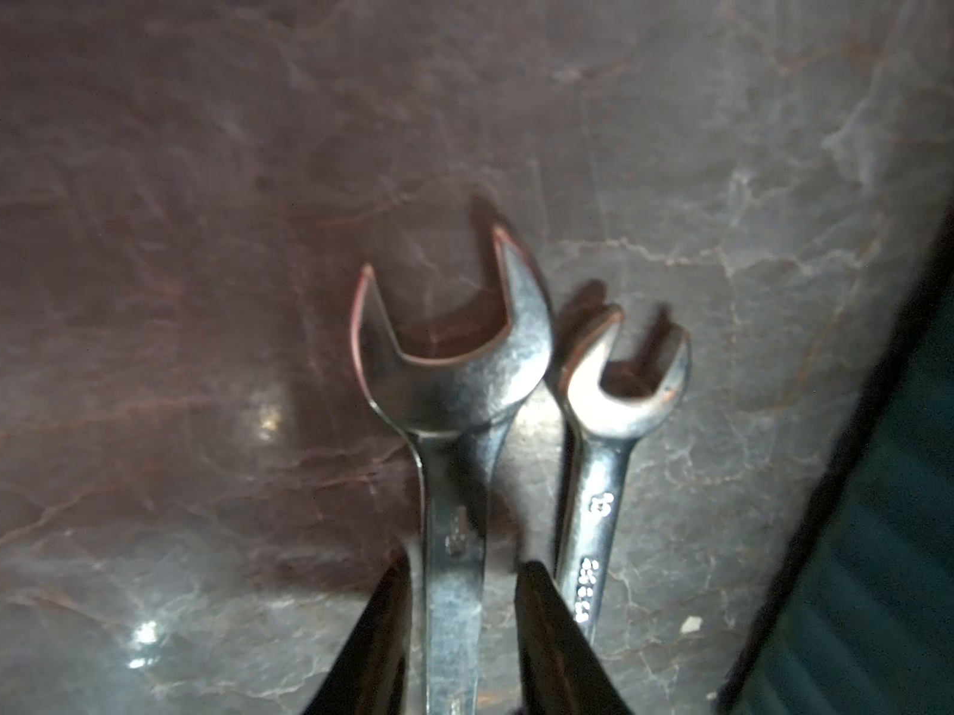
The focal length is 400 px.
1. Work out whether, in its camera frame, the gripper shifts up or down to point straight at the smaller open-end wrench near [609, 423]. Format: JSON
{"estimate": "up"}
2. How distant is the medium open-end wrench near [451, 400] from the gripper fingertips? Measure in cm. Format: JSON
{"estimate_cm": 4.8}
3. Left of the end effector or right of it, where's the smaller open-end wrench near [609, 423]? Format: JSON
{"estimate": "right"}
